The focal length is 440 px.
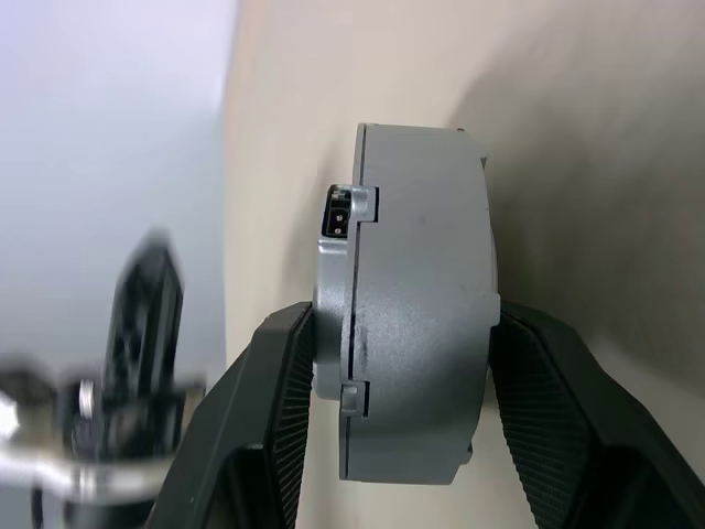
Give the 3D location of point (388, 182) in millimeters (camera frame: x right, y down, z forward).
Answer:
(9, -18, 94)

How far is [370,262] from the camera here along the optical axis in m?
0.084

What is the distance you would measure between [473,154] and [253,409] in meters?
0.072

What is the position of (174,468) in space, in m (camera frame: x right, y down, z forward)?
(-0.024, 0.028, 0.060)

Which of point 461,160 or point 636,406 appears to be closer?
point 636,406

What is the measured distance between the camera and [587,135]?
9.7cm

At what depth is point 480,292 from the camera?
0.080m

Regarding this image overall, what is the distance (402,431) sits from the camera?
8.6cm

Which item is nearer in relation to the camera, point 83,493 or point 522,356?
point 522,356

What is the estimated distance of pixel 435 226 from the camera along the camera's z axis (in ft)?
0.286

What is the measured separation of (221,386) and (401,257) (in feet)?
0.131

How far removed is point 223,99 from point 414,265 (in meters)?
0.732

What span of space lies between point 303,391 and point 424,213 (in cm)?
4.3

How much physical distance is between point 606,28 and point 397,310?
3.04 inches

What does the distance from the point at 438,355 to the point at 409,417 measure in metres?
0.014

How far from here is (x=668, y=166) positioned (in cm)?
8.2

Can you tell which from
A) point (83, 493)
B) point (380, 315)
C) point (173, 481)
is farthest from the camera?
point (83, 493)

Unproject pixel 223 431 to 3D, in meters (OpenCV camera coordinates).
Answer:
(-0.018, 0.024, 0.061)

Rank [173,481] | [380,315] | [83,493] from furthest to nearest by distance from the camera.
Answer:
[83,493]
[380,315]
[173,481]

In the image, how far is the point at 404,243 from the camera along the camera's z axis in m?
0.086

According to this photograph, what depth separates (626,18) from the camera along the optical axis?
0.294 ft

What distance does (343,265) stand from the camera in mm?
91

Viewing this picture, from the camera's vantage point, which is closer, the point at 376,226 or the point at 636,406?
the point at 636,406
